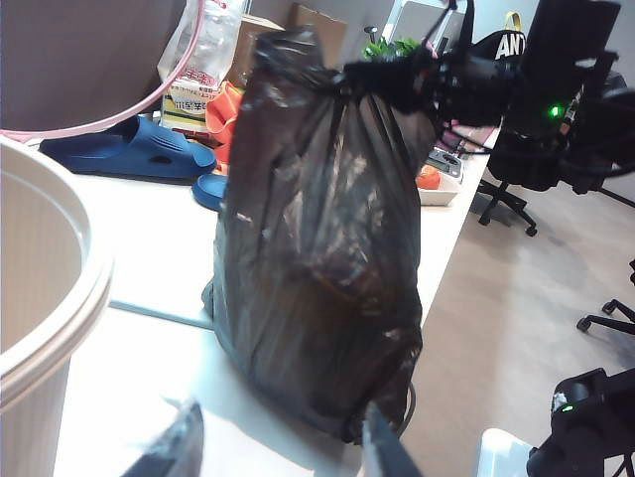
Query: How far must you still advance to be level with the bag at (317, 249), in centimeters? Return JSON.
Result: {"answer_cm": 26.3}
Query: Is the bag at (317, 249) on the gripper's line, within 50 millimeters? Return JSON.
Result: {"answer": false}
